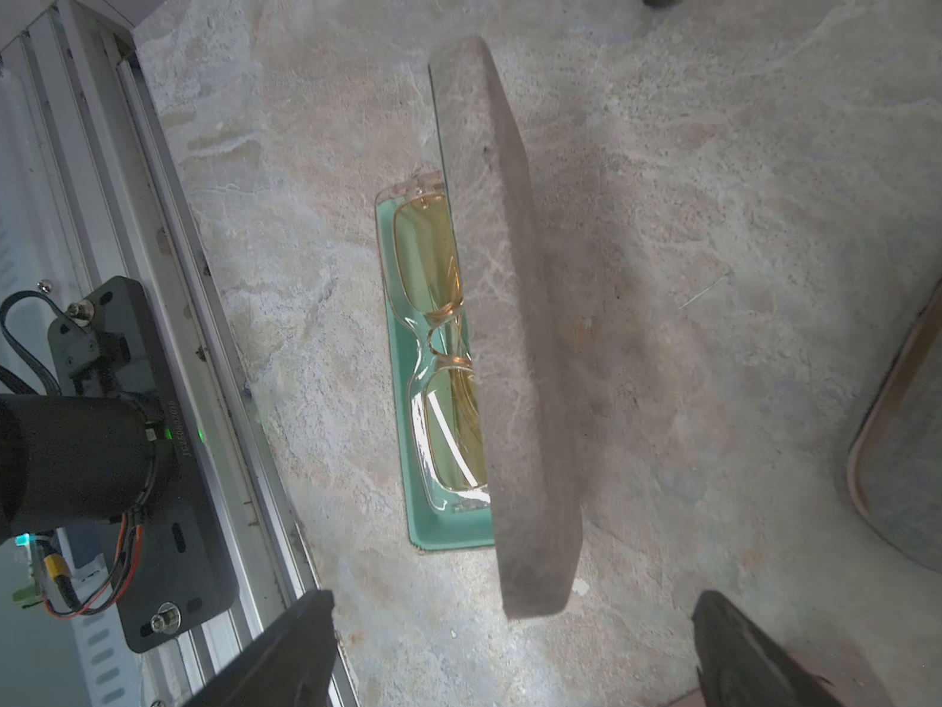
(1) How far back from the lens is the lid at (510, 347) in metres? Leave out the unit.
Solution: 0.113
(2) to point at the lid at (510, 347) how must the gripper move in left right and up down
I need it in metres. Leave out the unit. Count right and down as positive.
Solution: -0.002, -0.043
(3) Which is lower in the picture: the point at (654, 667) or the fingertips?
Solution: the point at (654, 667)
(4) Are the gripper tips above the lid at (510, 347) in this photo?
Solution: no
